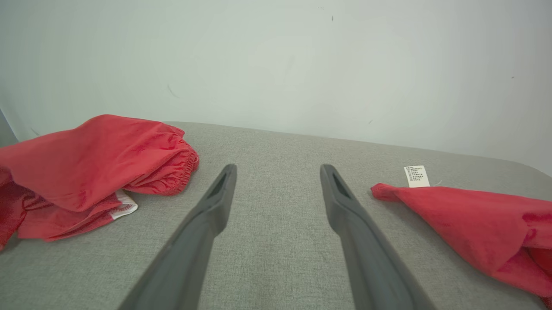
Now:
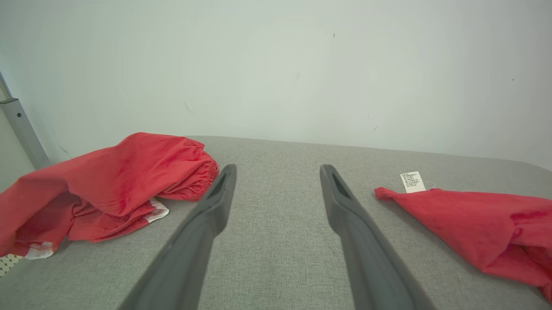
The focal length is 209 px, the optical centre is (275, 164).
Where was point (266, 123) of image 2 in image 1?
[257, 111]
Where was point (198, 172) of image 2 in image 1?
[173, 162]
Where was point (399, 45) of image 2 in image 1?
[401, 34]
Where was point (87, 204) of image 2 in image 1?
[39, 196]
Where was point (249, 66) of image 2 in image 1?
[240, 48]
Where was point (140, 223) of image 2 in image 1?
[103, 219]
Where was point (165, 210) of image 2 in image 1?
[134, 205]
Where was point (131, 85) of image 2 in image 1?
[109, 64]
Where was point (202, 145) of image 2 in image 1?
[181, 132]
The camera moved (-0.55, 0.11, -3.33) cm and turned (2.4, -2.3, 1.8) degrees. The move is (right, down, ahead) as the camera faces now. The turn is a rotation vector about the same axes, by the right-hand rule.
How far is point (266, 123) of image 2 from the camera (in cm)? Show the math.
Match in image 1: (257, 111)
Lens distortion: small
Without the rotation = (257, 111) rotated by (-2.4, 2.3, -1.8) degrees = (264, 121)
Parallax in x = 264 - 266 = -2 px, too small to triangulate
Depth ~ 62.3 cm
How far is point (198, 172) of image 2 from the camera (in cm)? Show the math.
Match in image 1: (173, 162)
Lens distortion: small
Without the rotation = (173, 162) rotated by (-2.4, 2.3, -1.8) degrees = (183, 174)
Parallax in x = 183 - 198 = -15 px
Pixels from centre = 183 - 275 = -92 px
Depth = (focal length * move right - pixels from centre * move ahead) / parallax = (209 * (-0.55) - (-92) * (-3.33)) / (-15) = (-114.95 - 306.36) / (-15) = -421.31 / (-15) = 28.1 cm
